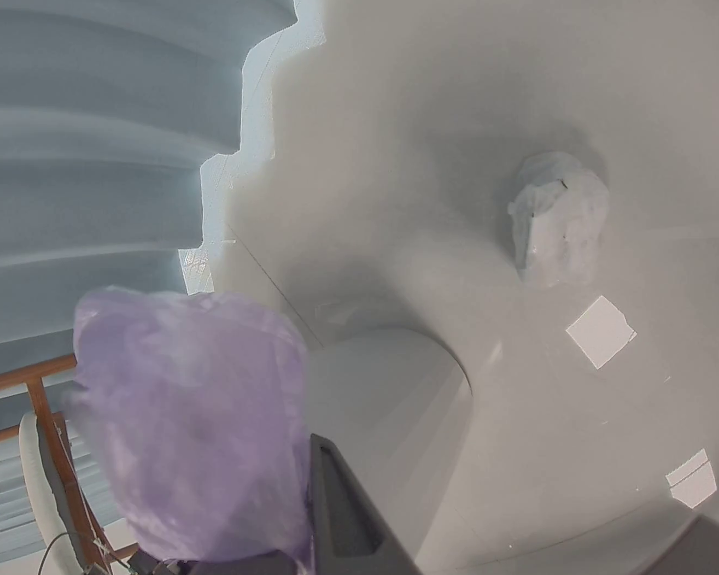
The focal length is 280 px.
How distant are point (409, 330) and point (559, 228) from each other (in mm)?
190

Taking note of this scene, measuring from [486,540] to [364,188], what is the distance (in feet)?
1.536

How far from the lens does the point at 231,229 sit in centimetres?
46.8

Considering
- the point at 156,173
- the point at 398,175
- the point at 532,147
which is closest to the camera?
the point at 532,147

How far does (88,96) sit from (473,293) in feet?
1.560

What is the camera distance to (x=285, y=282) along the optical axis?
0.412 meters

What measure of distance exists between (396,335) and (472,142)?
211mm

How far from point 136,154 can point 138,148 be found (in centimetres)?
2.0

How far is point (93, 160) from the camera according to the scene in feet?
0.957

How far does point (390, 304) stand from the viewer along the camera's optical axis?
32.9cm

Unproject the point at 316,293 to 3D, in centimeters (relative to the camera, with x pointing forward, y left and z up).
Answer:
(38.3, 5.8, -0.8)

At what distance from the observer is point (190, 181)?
1.453 feet

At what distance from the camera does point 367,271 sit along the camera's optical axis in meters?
0.336

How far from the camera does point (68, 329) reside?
34.0cm

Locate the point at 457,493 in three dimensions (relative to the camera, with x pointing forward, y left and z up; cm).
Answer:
(30.2, -13.3, -25.4)

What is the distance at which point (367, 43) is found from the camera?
0.274 meters

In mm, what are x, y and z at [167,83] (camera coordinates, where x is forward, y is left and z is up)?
(272, 240, 278)

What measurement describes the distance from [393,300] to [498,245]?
12.6 centimetres

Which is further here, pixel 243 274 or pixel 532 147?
pixel 243 274

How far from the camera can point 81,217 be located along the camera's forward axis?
0.957 feet

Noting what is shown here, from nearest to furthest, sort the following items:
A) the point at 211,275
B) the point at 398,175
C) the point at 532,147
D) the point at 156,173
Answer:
1. the point at 532,147
2. the point at 398,175
3. the point at 156,173
4. the point at 211,275

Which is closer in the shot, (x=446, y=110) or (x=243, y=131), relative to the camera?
(x=446, y=110)

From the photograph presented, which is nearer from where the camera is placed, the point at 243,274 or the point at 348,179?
the point at 348,179
